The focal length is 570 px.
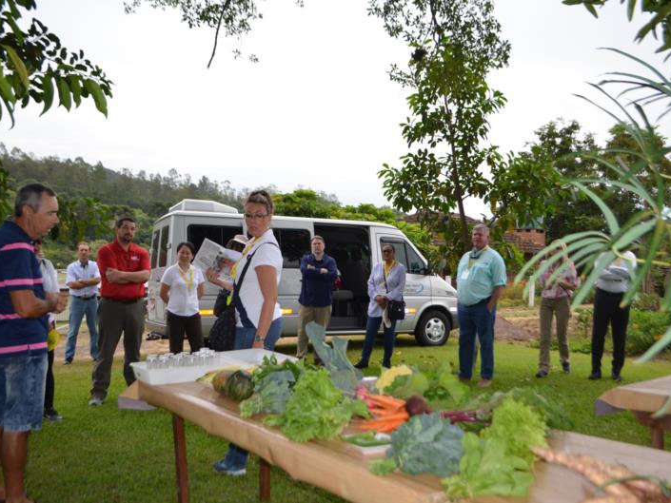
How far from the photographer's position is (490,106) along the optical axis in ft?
24.3

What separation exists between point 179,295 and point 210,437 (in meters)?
2.30

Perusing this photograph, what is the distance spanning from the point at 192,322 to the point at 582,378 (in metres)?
5.28

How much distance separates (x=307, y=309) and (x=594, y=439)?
267 inches

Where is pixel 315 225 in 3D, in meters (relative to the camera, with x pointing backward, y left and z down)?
(-10.64, 0.38, -0.48)

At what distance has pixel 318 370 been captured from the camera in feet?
7.23

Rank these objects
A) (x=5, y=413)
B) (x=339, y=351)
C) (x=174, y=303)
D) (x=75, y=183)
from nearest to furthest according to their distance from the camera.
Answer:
(x=339, y=351), (x=5, y=413), (x=174, y=303), (x=75, y=183)

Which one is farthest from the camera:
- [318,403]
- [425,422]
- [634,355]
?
[634,355]

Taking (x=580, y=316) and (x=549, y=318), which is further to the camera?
(x=580, y=316)

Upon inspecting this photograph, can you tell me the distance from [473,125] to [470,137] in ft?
0.50

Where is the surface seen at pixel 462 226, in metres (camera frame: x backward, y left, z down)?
(-7.87, -1.76, -0.34)

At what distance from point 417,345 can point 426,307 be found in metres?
0.94

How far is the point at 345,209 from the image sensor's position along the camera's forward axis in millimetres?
21019

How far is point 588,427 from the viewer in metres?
5.38

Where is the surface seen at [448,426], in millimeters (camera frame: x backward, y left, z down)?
(-1640, -327, 506)

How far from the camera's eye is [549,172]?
6.90 meters

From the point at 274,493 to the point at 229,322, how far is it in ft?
3.79

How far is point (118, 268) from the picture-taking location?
589 centimetres

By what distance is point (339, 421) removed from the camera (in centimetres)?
189

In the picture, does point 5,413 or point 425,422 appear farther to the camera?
point 5,413

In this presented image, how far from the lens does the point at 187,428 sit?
5150 mm

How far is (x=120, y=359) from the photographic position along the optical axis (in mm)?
9917

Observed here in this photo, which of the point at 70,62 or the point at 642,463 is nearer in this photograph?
the point at 642,463
